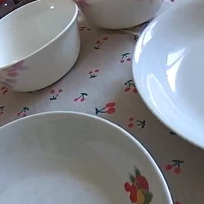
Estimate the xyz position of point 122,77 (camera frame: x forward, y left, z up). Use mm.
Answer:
(251, -18, 22)

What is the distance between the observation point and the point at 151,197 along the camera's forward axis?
5.71 inches

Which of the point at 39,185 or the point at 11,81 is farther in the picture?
the point at 11,81

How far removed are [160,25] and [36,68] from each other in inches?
4.34

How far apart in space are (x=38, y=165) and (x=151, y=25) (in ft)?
0.472

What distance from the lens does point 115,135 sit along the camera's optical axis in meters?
0.163

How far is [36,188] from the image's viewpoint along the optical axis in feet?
0.633

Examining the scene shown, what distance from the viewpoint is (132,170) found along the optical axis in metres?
0.161

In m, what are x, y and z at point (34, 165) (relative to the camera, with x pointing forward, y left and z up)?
(0.200, 0.050, -0.046)

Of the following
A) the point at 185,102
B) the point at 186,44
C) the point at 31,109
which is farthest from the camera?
the point at 31,109

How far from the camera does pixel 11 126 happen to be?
199 millimetres

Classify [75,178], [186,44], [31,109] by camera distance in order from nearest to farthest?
[75,178]
[186,44]
[31,109]

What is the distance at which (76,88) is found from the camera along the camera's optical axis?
25.9 cm

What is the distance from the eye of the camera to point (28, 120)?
193 millimetres

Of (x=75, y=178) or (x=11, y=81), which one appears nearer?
(x=75, y=178)

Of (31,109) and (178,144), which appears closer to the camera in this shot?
(178,144)

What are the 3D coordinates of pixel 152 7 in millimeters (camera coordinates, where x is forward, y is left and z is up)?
(269, -50, 95)

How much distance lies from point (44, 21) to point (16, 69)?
9.1cm

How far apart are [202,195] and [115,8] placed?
0.179 meters

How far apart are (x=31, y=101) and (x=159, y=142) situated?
0.432 feet

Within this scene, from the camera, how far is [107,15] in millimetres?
265

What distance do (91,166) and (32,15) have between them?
7.54 inches

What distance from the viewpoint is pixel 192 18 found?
0.791 feet
